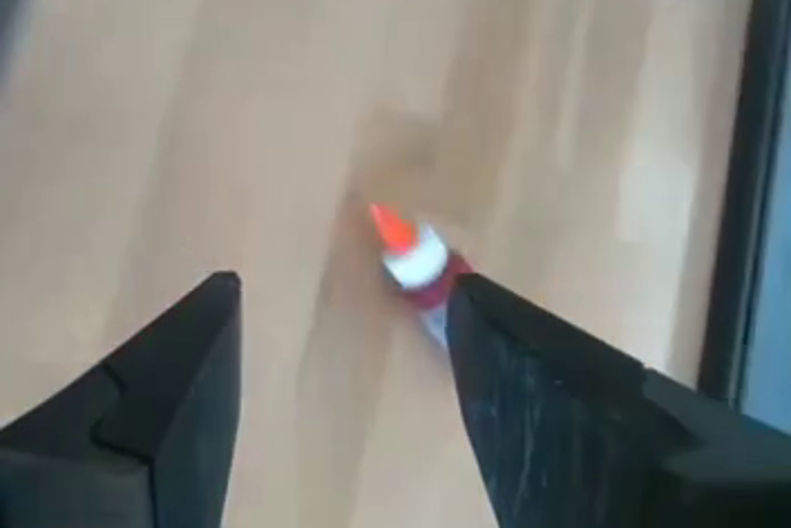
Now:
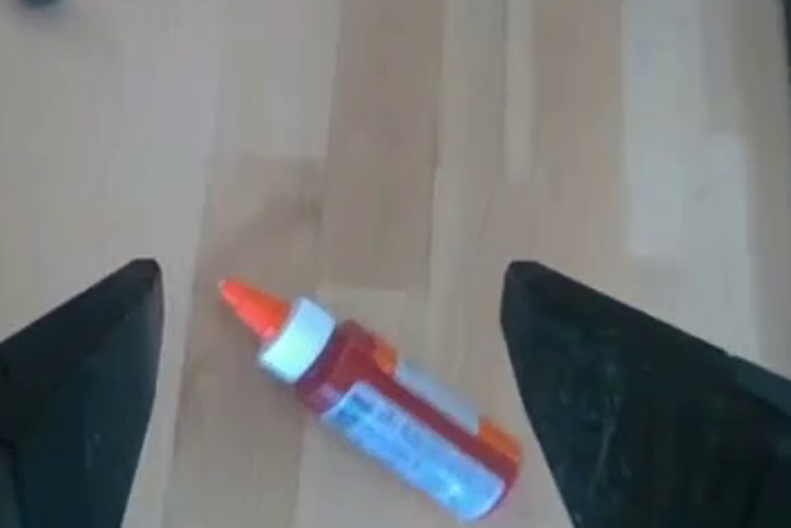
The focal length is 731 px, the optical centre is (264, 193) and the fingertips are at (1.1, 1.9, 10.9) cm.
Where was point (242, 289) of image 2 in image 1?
[383, 211]
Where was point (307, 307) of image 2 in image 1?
[431, 233]
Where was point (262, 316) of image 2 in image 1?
[398, 234]
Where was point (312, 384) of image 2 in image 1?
[420, 290]
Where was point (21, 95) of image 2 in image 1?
[240, 23]
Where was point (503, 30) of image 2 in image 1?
[567, 46]
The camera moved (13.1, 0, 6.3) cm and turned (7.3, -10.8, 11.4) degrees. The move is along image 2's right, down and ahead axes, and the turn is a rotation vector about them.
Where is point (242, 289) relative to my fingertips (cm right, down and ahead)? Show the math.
Same point in image 1: (383, 211)
Lens distortion: small
Corrected for the turn = (383, 211) rotated by (-7.3, 10.8, -11.4) degrees = (543, 268)
Shift in x = 543 - 242 = 301 px
Pixels from centre = 543 - 264 = 279 px
Depth = (focal length · move right - pixels from centre · move ahead) / shift = (731 · 13.1 - 279 · 6.3) / 301 = (9576.1 - 1757.7) / 301 = 7818.4 / 301 = 26.0 cm
Right of the camera = (x - centre x) · depth / focal length = (242 - 264) · 26.0 / 731 = -0.8 cm
Down from the camera = (y - centre y) · depth / focal length = (289 - 193) · 26.0 / 731 = 3.4 cm
Offset = (right, down, depth) - fingertips = (-0.8, 3.4, 26.0) - (1.1, 1.9, 10.9) = (-1.9, 1.5, 15.1) cm
Is that point where the fingertips would close? no
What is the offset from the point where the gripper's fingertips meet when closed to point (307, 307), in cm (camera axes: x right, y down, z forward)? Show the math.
Same point in image 1: (431, 233)
Lens distortion: small
Corrected for the turn = (431, 233) rotated by (-7.3, 10.8, -11.4) degrees = (602, 282)
Shift in x = 602 - 307 = 295 px
Pixels from centre = 602 - 264 = 338 px
Depth = (focal length · move right - pixels from centre · move ahead) / shift = (731 · 13.1 - 338 · 6.3) / 295 = (9576.1 - 2129.4) / 295 = 7446.7 / 295 = 25.2 cm
Right of the camera = (x - centre x) · depth / focal length = (307 - 264) · 25.2 / 731 = 1.5 cm
Down from the camera = (y - centre y) · depth / focal length = (307 - 193) · 25.2 / 731 = 3.9 cm
Offset = (right, down, depth) - fingertips = (1.5, 3.9, 25.2) - (1.1, 1.9, 10.9) = (0.4, 2.0, 14.3) cm
Is that point where the fingertips would close? no
